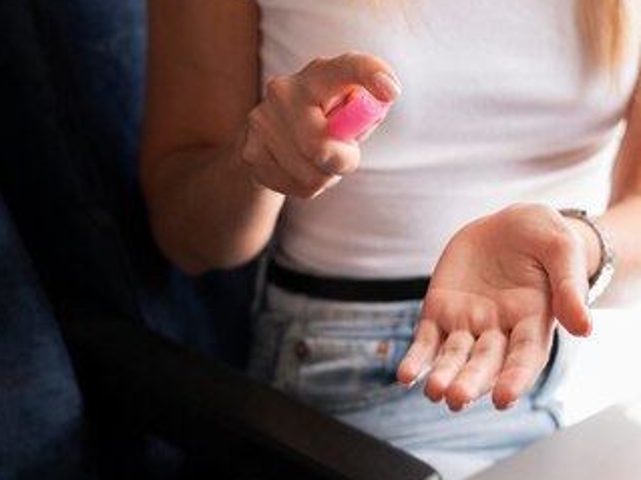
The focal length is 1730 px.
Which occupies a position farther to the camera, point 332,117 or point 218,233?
point 218,233

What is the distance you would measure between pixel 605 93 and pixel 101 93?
0.44 meters

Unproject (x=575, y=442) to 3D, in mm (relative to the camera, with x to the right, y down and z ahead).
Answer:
(205, 163, 1398)

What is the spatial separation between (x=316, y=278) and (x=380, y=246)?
6 cm

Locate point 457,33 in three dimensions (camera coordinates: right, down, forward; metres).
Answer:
(0.11, -0.17, 1.40)

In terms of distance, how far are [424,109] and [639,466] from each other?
33cm

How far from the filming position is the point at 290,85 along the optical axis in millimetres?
1093

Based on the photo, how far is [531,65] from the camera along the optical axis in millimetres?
1422

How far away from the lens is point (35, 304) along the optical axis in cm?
147

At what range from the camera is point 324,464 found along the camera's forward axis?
130cm

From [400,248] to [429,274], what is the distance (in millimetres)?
33

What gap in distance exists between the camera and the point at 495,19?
4.62 feet

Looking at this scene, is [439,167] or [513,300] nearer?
[513,300]

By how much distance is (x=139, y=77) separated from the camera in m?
1.57

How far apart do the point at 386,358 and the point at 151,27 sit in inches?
13.5

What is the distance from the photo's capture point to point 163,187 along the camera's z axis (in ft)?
4.79

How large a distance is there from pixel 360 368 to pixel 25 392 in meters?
0.29

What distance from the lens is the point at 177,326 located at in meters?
1.63

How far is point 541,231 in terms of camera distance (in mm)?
1180

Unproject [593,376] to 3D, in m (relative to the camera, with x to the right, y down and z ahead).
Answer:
(0.25, 0.12, 1.56)
